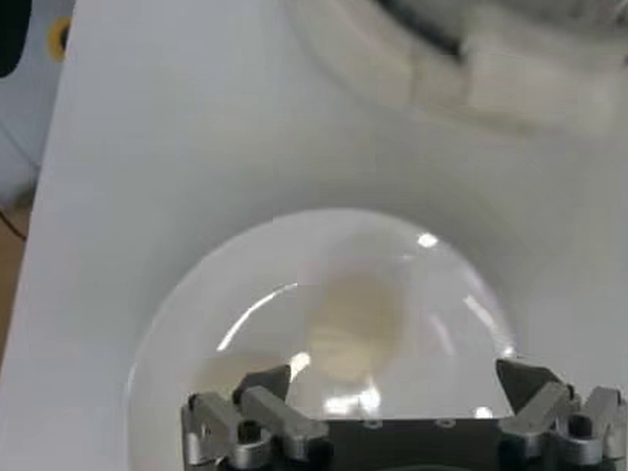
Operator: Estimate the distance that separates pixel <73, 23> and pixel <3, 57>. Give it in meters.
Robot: 0.557
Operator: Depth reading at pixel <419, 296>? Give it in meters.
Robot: 0.406
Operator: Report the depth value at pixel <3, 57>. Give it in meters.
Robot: 0.837
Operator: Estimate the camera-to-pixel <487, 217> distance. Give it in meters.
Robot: 0.427
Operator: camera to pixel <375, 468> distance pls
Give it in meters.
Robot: 0.135
